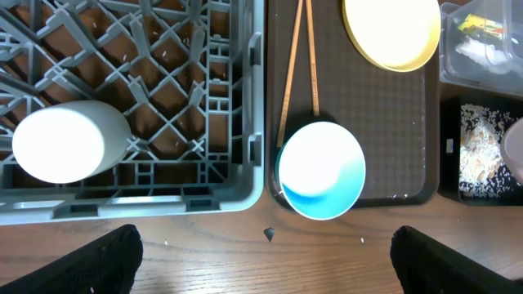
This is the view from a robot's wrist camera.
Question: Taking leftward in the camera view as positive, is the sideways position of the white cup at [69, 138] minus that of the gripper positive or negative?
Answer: positive

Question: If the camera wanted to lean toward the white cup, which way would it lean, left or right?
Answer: left

